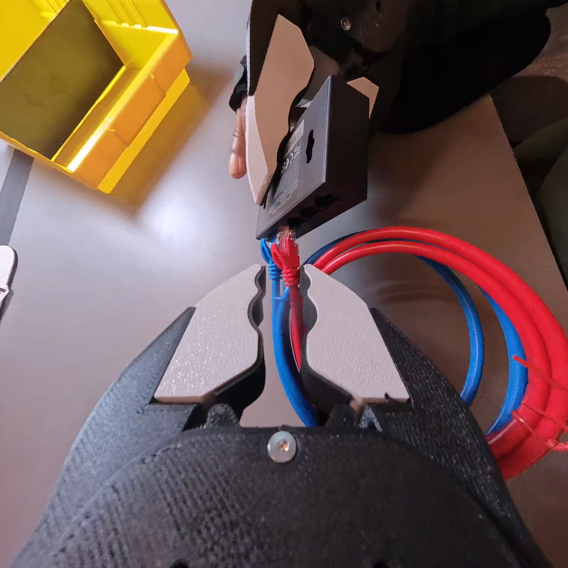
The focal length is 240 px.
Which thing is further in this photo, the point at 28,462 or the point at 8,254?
the point at 8,254

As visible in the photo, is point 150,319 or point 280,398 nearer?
point 280,398

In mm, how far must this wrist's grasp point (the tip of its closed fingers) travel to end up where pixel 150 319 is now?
163

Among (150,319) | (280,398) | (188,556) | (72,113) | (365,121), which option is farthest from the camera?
(72,113)

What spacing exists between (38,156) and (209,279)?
189mm

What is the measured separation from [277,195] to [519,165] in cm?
23.7

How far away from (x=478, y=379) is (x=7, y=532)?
384mm

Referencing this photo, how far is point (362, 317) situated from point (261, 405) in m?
0.138

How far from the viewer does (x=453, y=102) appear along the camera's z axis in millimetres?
215

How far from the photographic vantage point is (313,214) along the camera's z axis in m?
0.126

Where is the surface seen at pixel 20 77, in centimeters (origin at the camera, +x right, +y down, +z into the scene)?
(-30.5, -23.9, 27.6)

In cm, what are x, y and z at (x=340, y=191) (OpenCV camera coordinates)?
(2.5, -4.0, 10.3)

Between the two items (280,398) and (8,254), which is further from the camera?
(8,254)

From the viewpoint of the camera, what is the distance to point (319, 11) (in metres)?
0.125

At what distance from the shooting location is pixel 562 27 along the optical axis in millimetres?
937

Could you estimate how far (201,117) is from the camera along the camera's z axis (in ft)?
0.972

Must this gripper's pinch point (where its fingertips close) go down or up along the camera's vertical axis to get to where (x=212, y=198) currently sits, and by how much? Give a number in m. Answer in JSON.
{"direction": "up", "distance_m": 0.084}

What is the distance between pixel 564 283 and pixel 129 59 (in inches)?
21.82

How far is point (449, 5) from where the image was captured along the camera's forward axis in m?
0.201

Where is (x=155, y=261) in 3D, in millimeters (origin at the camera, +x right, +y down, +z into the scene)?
(-135, -23, 251)

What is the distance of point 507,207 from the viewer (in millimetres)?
191

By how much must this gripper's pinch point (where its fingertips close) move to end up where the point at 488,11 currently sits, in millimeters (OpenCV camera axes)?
(178, -228, 63)

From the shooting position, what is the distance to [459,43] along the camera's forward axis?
0.726 ft

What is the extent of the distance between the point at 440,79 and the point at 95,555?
1.103 feet

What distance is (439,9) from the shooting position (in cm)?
20.5

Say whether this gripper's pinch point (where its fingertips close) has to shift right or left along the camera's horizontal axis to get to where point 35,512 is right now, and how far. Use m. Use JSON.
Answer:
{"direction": "left", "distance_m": 0.212}

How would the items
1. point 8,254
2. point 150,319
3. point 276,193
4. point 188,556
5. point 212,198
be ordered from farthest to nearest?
1. point 8,254
2. point 212,198
3. point 150,319
4. point 276,193
5. point 188,556
